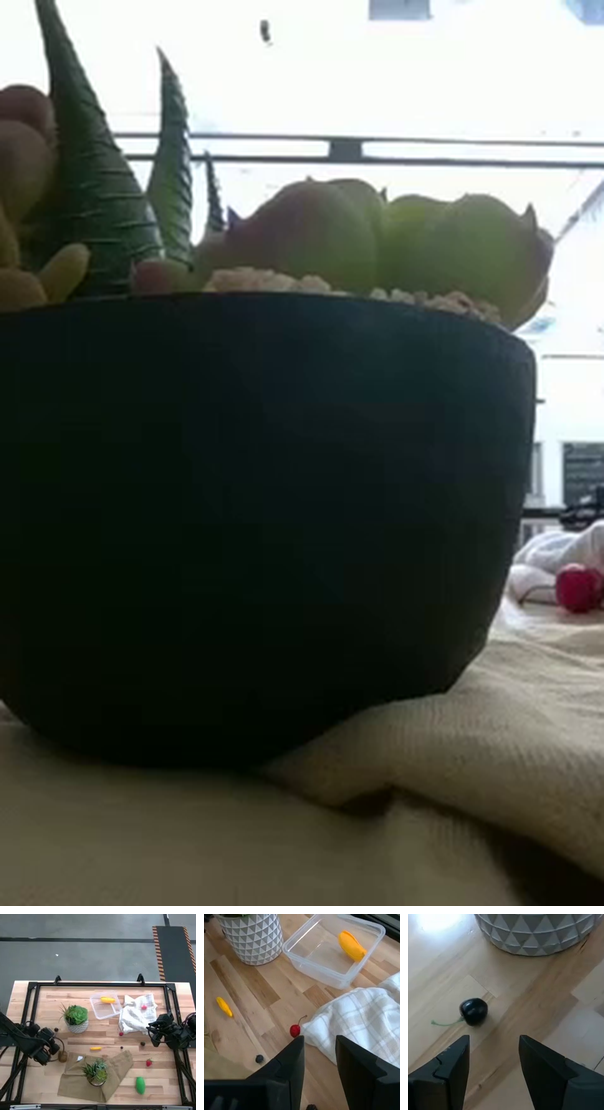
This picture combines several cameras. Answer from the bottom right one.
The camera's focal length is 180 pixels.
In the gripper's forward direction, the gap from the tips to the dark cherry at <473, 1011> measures 4.4 cm.
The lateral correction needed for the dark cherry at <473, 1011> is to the left.
